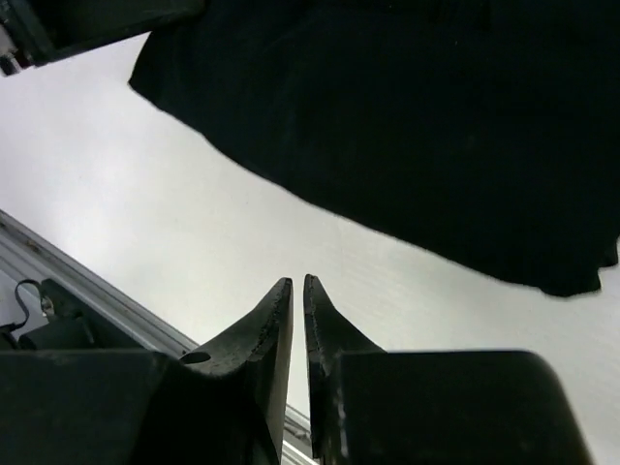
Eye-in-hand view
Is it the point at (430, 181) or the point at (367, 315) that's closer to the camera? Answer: the point at (430, 181)
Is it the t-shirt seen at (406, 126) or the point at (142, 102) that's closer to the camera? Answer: the t-shirt seen at (406, 126)
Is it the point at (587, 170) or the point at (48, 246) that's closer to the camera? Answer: the point at (587, 170)
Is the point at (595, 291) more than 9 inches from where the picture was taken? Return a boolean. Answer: false
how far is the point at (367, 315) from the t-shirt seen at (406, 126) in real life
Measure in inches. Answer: 4.6 inches
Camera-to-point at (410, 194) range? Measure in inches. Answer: 7.2 inches
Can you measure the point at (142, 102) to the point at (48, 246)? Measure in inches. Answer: 11.1 inches
